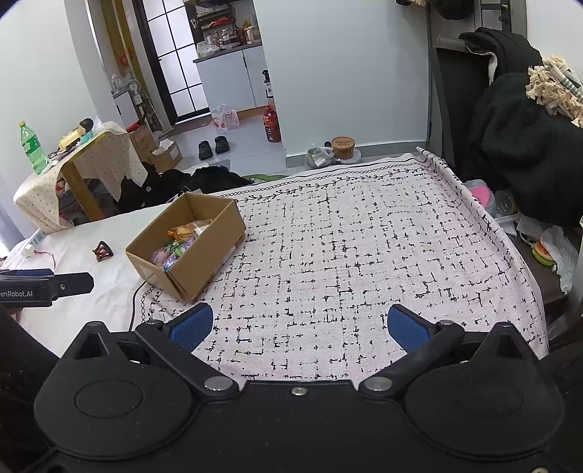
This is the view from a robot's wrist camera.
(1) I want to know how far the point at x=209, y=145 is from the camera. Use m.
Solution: ~2.038 m
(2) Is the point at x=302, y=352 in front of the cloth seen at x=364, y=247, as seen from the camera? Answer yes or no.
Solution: yes
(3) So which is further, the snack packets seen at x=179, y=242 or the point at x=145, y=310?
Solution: the snack packets seen at x=179, y=242
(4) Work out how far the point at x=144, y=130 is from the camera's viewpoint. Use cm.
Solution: ~181.6 cm
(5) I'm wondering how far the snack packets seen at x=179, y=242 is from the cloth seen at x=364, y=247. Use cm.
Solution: ~38.7 cm
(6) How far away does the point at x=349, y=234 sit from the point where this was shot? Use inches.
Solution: ~20.7 in
